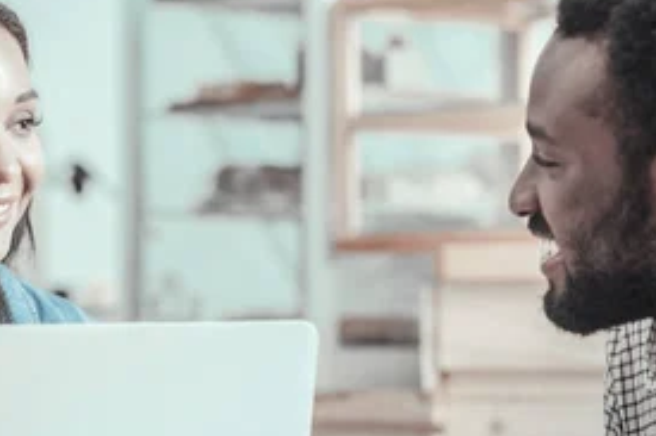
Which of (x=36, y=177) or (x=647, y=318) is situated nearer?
(x=647, y=318)

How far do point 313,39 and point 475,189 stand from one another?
462 millimetres

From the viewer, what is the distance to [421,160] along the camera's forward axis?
424 cm

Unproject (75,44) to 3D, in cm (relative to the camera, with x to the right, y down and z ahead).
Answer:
(-76, -52, 624)

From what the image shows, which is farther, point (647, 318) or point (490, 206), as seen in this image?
point (490, 206)

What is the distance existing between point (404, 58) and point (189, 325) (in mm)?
2830

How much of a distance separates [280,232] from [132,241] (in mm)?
369

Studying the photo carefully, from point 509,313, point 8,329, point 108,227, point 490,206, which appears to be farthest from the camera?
point 108,227

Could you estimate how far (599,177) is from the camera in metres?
1.63

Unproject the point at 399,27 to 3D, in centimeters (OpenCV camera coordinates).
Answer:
(15, -39, 428)

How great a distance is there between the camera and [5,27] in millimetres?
2013

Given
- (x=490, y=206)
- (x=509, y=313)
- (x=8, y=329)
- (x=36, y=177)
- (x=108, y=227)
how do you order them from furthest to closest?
(x=108, y=227) > (x=490, y=206) > (x=509, y=313) > (x=36, y=177) > (x=8, y=329)

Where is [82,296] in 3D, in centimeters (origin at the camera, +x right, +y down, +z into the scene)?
(-64, 20, 538)

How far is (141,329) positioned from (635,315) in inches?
16.1

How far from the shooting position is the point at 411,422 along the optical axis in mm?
3530

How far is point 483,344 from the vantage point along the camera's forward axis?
138 inches

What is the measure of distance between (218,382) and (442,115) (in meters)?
2.46

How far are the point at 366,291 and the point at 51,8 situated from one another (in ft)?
7.67

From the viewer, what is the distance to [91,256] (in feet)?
20.3

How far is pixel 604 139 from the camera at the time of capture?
1.63m

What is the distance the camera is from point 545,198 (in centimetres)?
165

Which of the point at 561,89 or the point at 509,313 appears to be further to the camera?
the point at 509,313

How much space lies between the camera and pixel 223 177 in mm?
4559
